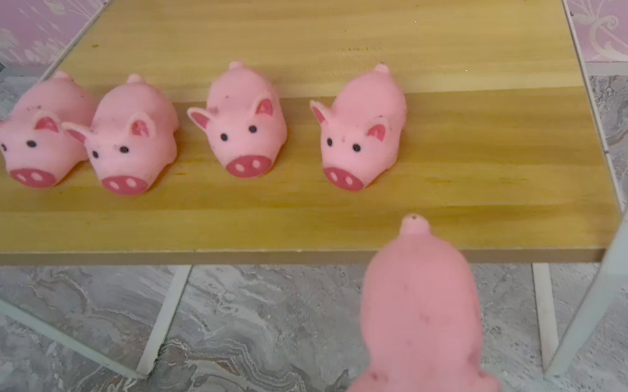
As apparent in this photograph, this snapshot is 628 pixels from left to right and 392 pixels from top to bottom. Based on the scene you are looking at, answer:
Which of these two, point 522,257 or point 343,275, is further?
point 343,275

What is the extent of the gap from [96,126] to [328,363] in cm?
19.9

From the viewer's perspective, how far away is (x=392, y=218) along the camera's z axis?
0.528 feet

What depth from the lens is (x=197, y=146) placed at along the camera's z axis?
0.21 m

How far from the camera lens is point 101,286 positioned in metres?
0.40

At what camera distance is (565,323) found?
265mm

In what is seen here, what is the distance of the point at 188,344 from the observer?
34.8 centimetres

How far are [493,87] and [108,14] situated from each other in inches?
10.07

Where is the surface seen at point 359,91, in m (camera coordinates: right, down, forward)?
(0.019, -0.039, 0.164)

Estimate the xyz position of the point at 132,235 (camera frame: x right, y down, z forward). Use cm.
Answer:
(-6.9, 1.4, 19.5)

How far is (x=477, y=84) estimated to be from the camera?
0.18 meters

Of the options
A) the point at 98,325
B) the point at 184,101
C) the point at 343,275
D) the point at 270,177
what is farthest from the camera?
the point at 98,325

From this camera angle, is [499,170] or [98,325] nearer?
[499,170]

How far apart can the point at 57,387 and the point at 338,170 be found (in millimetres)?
301

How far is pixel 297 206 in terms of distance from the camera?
7.00 inches

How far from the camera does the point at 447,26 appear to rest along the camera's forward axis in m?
0.21

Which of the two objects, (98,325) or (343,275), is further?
(98,325)

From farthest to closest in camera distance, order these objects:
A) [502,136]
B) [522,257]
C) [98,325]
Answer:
[98,325], [502,136], [522,257]

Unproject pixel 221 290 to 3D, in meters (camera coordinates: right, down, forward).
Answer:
(-0.066, 0.068, 0.365)

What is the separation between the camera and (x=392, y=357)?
8.4 cm

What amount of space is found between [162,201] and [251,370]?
166 millimetres

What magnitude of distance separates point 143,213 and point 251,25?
12.2 cm

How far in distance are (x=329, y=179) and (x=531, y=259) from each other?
0.269ft
